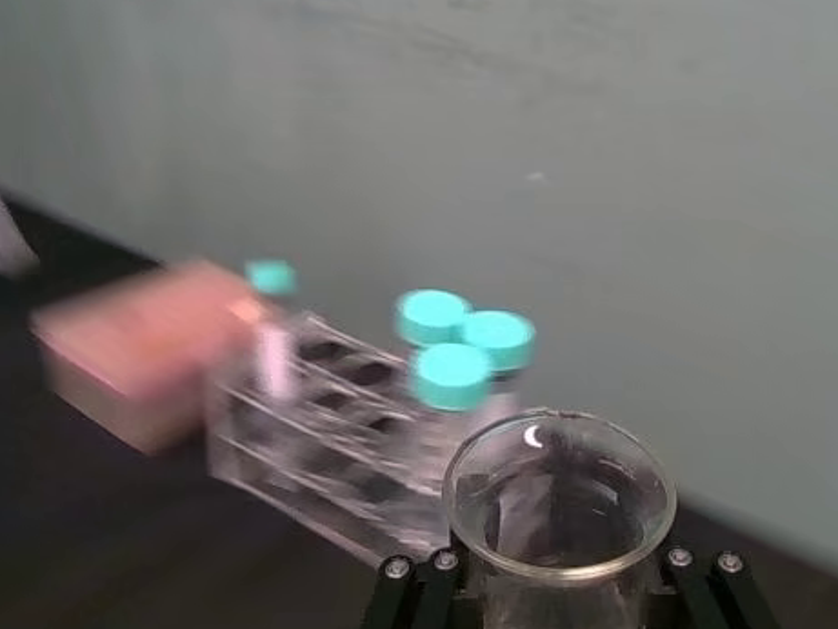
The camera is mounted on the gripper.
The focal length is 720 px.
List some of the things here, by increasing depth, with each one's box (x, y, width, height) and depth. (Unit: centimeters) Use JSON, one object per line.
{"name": "tube with teal cap", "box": [409, 344, 84, 147], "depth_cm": 30.1}
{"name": "tube with teal cap", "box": [458, 311, 78, 114], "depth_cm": 33.4}
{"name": "tube with teal cap", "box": [394, 289, 77, 60], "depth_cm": 34.2}
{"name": "tube with teal cap", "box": [245, 260, 53, 144], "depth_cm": 36.5}
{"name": "pink box", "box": [33, 260, 229, 193], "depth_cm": 40.5}

